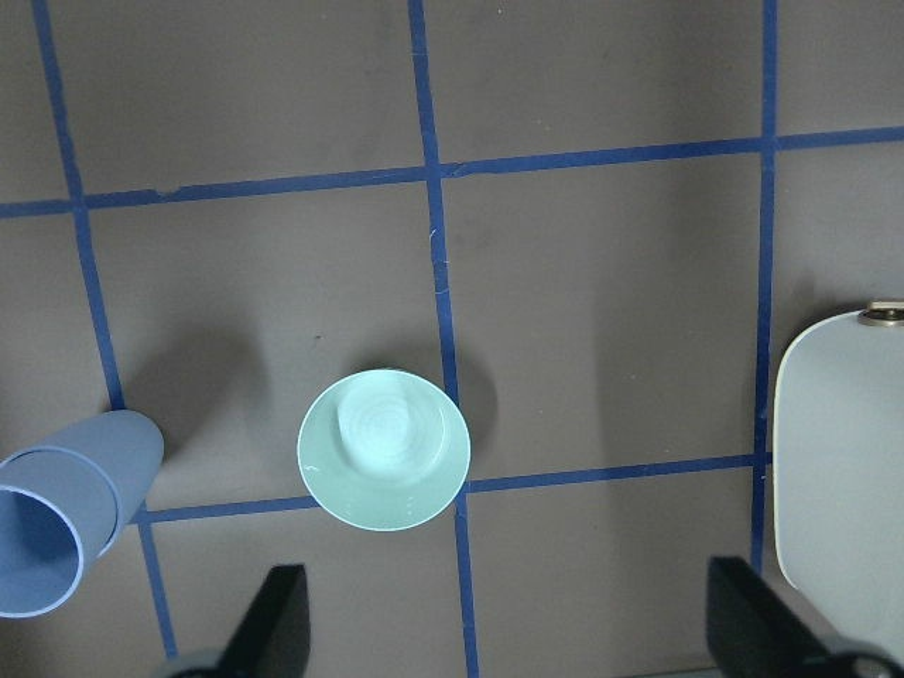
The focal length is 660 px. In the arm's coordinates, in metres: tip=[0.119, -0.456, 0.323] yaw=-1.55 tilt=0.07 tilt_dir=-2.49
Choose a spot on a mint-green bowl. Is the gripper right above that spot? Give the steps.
Mint-green bowl: at (384, 444)
Spot straight below the gripper: (455, 348)
Error right in the image ≈ -0.055 m
Error up in the image ≈ -0.072 m
Image right, in the arm's axes = (cos(yaw), sin(yaw)) = (cos(-1.55), sin(-1.55)) = (0.021, -1.000)
Image up, in the arm's axes = (-sin(yaw), cos(yaw)) = (1.000, 0.021)
Move = error right × image right + error up × image up = -0.055 × (0.021, -1.000) + (-0.072) × (1.000, 0.021) = (-0.073, 0.053) m
New position = tip + move = (0.119, -0.456) + (-0.073, 0.053) = (0.046, -0.403) m
Distance to move = √((-0.073)² + 0.053²) = 0.090 m
Lined up (within 0.02 m)? 0.090 ≥ 0.02, so no
